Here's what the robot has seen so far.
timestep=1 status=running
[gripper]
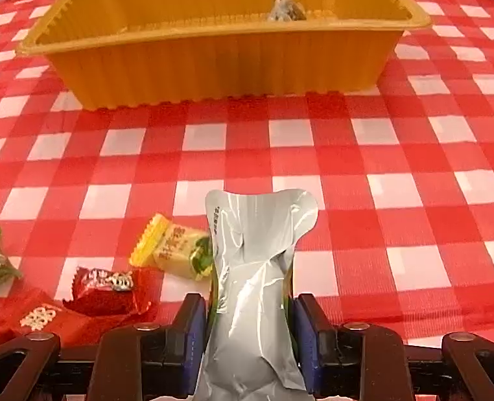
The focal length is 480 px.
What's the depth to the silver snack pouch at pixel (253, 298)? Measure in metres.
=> Looking through the camera, the silver snack pouch at pixel (253, 298) is about 0.139 metres away.
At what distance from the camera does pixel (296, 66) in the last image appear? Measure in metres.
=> The camera sees pixel (296, 66) in the last image at a depth of 0.315 metres.
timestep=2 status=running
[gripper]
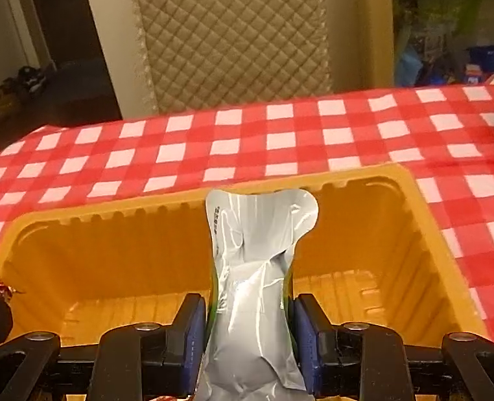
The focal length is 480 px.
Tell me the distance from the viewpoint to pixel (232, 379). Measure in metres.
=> Pixel (232, 379) has a depth from the camera of 0.119 metres.
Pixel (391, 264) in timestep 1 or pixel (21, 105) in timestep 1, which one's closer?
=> Between pixel (21, 105) in timestep 1 and pixel (391, 264) in timestep 1, the lens is nearest to pixel (391, 264) in timestep 1.
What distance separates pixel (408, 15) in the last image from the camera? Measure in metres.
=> The camera is separated from pixel (408, 15) in the last image by 1.136 metres.
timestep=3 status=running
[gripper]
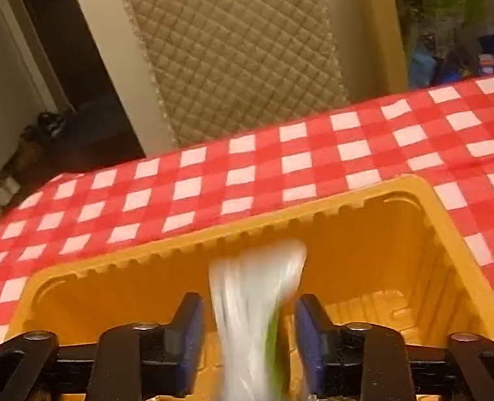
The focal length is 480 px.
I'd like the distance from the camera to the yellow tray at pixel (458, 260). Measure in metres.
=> The depth at the yellow tray at pixel (458, 260) is 0.221 metres.
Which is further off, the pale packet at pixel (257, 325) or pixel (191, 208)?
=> Between pixel (191, 208) and the pale packet at pixel (257, 325), the one that lies farther from the camera is pixel (191, 208).
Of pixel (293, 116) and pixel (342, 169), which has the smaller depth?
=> In this photo, of pixel (293, 116) and pixel (342, 169), the one closer to the camera is pixel (342, 169).
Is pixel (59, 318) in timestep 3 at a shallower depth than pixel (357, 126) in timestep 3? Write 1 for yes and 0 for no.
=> 1
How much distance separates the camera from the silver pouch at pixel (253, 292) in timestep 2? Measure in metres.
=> From where the picture was taken, the silver pouch at pixel (253, 292) in timestep 2 is about 0.140 metres away.
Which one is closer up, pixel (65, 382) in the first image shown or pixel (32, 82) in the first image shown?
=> Between pixel (65, 382) in the first image shown and pixel (32, 82) in the first image shown, the lens is nearest to pixel (65, 382) in the first image shown.
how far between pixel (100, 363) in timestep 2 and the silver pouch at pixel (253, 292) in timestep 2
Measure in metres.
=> From pixel (100, 363) in timestep 2 to the silver pouch at pixel (253, 292) in timestep 2 it is 0.066 metres.
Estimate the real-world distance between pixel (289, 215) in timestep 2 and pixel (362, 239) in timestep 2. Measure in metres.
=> The Euclidean distance from pixel (289, 215) in timestep 2 to pixel (362, 239) in timestep 2 measures 0.159 metres.
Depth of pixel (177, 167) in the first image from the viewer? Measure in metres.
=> By my estimate, pixel (177, 167) in the first image is 0.293 metres from the camera.
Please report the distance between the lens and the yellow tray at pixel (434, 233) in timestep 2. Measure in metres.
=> Seen from the camera, the yellow tray at pixel (434, 233) in timestep 2 lies at a depth of 0.246 metres.
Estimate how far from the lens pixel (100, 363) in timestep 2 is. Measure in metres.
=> The camera sees pixel (100, 363) in timestep 2 at a depth of 0.080 metres.
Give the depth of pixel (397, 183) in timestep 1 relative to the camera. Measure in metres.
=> Pixel (397, 183) in timestep 1 appears at a camera distance of 0.271 metres.
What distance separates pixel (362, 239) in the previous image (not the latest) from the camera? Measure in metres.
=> Measured from the camera, pixel (362, 239) in the previous image (not the latest) is 0.310 metres away.
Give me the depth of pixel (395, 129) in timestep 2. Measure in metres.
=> Pixel (395, 129) in timestep 2 has a depth from the camera of 0.452 metres.
